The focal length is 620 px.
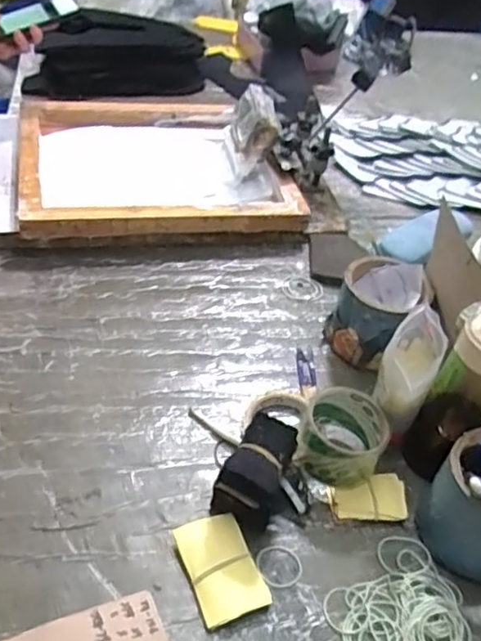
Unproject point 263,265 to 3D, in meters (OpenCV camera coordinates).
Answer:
(0.034, -0.081, 0.908)

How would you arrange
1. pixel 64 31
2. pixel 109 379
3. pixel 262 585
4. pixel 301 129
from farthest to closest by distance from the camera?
pixel 64 31 > pixel 301 129 > pixel 109 379 > pixel 262 585

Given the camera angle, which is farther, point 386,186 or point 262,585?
point 386,186

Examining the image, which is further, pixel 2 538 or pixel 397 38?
pixel 397 38

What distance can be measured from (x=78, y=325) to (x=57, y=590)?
331 mm

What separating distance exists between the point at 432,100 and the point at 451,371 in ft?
2.94

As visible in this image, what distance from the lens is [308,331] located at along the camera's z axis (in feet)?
2.66

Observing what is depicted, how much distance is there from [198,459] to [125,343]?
0.19 m

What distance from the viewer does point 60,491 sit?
23.96 inches

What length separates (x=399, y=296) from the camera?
802 millimetres

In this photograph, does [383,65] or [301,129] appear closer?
[383,65]

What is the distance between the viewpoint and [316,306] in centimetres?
85.2

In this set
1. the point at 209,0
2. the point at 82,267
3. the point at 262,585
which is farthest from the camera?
the point at 209,0

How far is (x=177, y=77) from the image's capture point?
1224mm

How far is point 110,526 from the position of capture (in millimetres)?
588

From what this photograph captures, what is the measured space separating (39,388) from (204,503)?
9.15 inches

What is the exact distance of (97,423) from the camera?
0.67m

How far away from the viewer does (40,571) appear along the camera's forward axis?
1.802 ft

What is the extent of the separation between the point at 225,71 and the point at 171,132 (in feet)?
1.05

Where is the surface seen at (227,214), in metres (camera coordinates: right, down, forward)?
(-0.018, -0.152, 0.882)

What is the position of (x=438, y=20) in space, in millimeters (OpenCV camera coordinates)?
(681, -1029, 2131)

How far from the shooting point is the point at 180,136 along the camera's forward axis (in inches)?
43.55

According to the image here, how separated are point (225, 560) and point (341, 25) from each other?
45.95 inches
